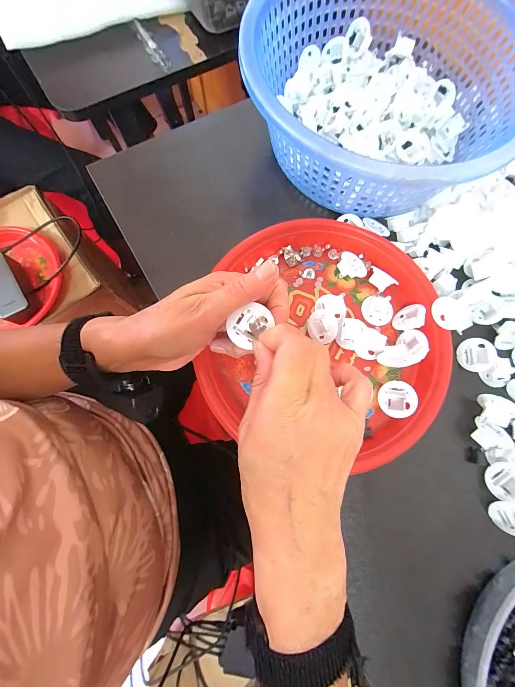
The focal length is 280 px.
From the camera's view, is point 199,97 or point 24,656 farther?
point 199,97

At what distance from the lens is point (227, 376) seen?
280mm

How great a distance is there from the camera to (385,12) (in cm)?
29.5

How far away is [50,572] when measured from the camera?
0.667ft

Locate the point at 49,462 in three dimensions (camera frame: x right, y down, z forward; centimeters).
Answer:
(-16.5, 9.3, 23.8)

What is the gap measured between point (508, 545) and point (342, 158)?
0.37 metres

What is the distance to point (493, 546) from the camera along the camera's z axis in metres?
0.26

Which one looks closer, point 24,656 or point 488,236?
point 24,656

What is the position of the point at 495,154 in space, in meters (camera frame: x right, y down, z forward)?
(0.191, -0.152, 0.208)

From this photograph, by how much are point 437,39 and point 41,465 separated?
1.931 ft

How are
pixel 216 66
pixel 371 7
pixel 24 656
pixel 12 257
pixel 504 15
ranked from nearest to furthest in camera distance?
pixel 24 656 < pixel 504 15 < pixel 371 7 < pixel 216 66 < pixel 12 257

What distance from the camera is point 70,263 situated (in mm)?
584

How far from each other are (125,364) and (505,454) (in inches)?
13.68

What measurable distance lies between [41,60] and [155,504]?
56.5 centimetres

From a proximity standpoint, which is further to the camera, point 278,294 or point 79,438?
point 79,438

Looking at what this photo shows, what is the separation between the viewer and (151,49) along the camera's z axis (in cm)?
36.2

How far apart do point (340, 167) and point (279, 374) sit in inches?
7.17

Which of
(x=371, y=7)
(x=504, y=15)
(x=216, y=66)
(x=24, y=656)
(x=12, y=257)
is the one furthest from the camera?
(x=12, y=257)

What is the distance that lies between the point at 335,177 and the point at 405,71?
20.9 cm

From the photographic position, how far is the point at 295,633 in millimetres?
151

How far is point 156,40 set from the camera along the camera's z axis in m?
0.37

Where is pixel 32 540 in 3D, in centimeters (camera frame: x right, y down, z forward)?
(-15.2, 13.3, 20.6)

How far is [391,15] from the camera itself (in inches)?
11.66
